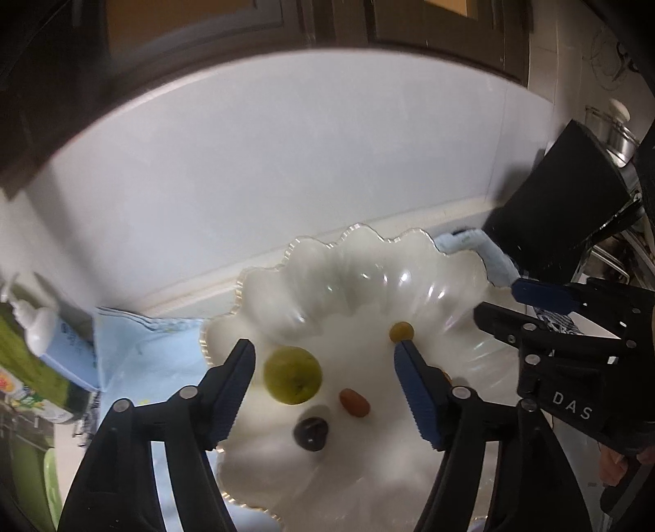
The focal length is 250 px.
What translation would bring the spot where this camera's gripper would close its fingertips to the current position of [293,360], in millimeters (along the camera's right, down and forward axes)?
(-23, 27, 52)

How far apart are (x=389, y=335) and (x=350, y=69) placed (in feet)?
0.801

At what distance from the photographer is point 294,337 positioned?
0.785 feet

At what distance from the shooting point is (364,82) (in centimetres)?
16.4

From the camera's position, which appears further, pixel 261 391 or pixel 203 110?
pixel 261 391

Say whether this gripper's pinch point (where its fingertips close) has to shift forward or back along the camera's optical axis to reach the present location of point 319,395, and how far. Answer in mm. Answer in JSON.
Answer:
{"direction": "forward", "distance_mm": 72}

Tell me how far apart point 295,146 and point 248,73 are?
76 mm

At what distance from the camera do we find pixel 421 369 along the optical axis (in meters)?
0.086

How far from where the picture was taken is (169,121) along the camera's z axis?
13.4cm

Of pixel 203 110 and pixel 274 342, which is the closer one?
pixel 203 110

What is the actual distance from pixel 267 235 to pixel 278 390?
0.484ft

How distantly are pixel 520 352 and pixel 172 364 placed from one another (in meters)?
0.302

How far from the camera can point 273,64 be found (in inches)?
5.24

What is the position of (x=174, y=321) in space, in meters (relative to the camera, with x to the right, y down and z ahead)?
(-0.170, 0.049, 0.246)

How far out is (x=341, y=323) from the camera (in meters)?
0.249

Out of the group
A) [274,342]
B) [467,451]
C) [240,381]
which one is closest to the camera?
[467,451]

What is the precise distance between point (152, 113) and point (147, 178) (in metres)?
0.055

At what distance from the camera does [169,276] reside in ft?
0.755

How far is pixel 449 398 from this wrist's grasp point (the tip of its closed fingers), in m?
0.075

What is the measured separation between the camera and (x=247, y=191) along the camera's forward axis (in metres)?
0.204

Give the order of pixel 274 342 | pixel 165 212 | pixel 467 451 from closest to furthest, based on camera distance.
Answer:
1. pixel 467 451
2. pixel 165 212
3. pixel 274 342

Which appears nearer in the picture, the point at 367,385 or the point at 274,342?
the point at 367,385

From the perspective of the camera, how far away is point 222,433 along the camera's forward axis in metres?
0.070

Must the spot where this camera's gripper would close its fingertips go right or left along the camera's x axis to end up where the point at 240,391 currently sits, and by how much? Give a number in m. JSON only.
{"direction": "left", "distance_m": 0.034}

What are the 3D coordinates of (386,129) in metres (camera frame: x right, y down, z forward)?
(0.059, -0.141, 0.204)

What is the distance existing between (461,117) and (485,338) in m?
0.240

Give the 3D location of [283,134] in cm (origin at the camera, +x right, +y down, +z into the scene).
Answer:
(-3.4, -11.7, 17.9)
